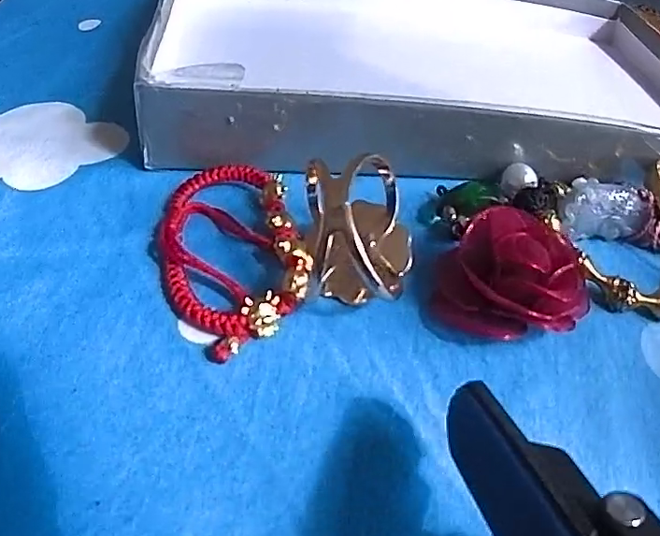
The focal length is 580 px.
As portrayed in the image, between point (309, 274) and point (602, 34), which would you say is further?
point (602, 34)

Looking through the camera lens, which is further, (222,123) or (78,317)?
(222,123)

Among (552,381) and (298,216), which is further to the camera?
(298,216)

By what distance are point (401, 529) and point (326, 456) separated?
0.080ft

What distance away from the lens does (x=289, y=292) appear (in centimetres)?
14.7

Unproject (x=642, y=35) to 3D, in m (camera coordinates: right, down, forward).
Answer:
(0.209, -0.142, 0.312)

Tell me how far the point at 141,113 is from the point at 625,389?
170 mm

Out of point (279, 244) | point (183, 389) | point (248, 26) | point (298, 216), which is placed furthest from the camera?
point (248, 26)

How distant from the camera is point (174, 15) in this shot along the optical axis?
0.243m

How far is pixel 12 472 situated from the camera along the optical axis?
109 millimetres

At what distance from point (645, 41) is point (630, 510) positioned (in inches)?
13.22

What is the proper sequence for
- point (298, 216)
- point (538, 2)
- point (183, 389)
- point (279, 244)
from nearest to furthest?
point (183, 389) → point (279, 244) → point (298, 216) → point (538, 2)

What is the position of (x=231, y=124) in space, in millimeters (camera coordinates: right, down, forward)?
(-31, -46, 179)

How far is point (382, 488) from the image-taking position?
122mm

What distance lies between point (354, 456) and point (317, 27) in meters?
0.229

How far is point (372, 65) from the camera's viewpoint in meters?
0.263

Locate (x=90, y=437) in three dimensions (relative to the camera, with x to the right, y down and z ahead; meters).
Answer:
(-0.053, 0.040, 0.120)

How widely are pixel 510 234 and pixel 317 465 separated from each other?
0.264 feet

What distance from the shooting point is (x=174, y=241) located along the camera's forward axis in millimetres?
158

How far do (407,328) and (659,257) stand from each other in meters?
0.112

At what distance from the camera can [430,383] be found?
0.471 feet

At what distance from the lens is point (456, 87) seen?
0.258 metres

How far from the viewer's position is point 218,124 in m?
0.178
